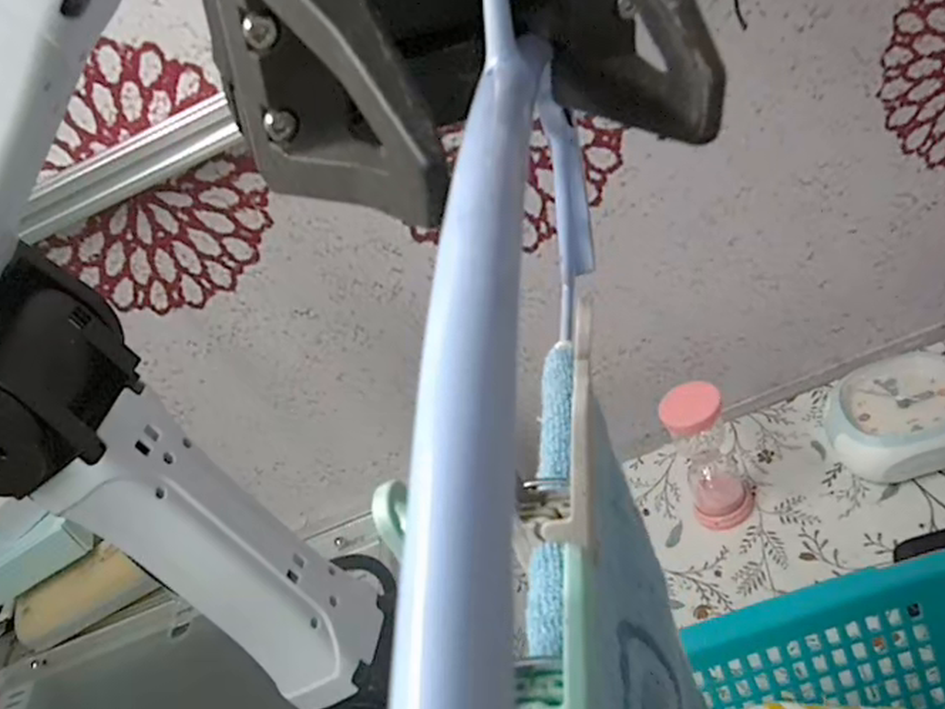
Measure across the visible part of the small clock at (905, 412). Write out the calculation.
Physical span ≈ 9.0 cm
Edges: (890, 359), (923, 474)
Apparent span = √((923 - 890)² + (474 - 359)²) = 120 px
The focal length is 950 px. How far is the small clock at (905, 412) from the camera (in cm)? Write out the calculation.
Distance = focal length · physical span / apparent span = 950 · 9.0 / 120 = 71.2 cm
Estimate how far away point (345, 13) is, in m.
0.181
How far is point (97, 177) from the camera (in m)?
0.719
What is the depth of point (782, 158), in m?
0.752
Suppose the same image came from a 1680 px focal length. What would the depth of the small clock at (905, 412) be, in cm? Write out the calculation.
Distance = focal length · physical span / apparent span = 1680 · 9.0 / 120 = 126.0 cm
